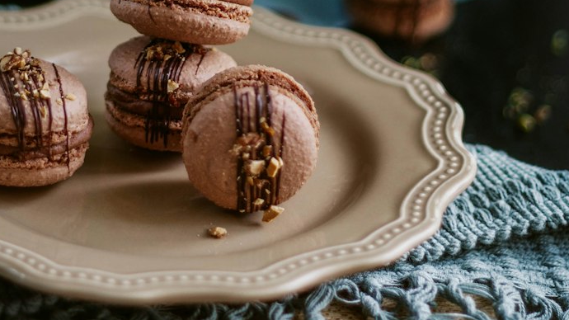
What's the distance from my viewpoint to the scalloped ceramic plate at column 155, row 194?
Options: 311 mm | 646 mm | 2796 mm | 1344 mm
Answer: 646 mm
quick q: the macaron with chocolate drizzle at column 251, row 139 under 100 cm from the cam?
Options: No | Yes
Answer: Yes
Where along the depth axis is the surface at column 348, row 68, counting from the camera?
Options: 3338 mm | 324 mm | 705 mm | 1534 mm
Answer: 705 mm
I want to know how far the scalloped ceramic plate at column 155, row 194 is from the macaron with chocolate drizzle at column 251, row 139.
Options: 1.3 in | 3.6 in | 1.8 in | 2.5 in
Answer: 1.8 in
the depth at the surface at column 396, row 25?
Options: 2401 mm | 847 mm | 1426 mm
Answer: 847 mm
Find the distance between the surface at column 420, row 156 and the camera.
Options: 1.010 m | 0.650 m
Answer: 0.650 m
